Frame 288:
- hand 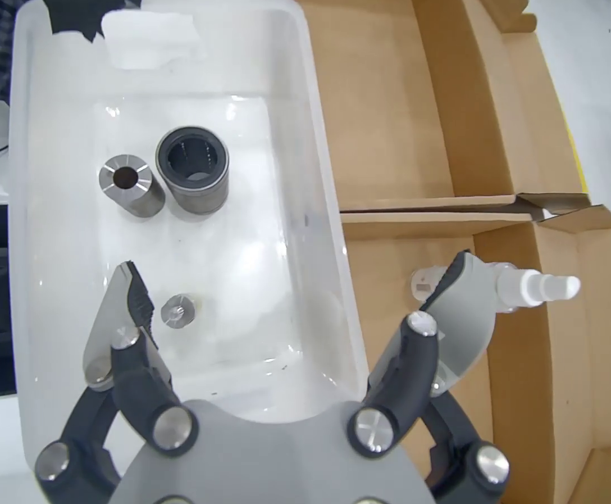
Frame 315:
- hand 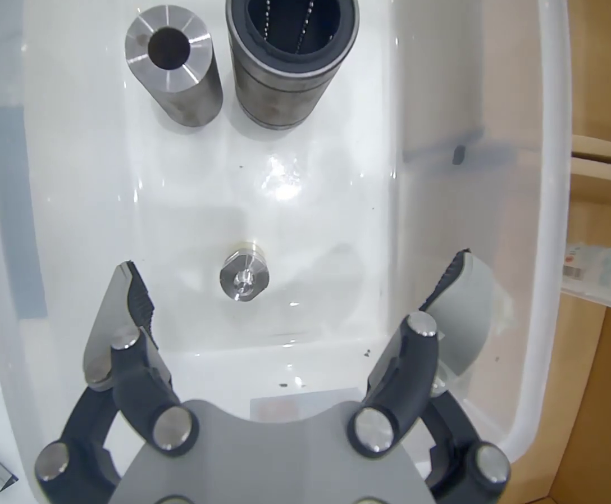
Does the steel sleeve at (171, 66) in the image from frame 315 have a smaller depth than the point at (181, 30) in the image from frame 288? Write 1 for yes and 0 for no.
1

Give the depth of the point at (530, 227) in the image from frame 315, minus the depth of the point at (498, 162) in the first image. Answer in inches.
-6.9

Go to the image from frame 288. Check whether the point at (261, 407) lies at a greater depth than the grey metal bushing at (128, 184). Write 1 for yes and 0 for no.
1

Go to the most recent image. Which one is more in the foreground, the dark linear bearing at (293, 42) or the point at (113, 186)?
dark linear bearing at (293, 42)

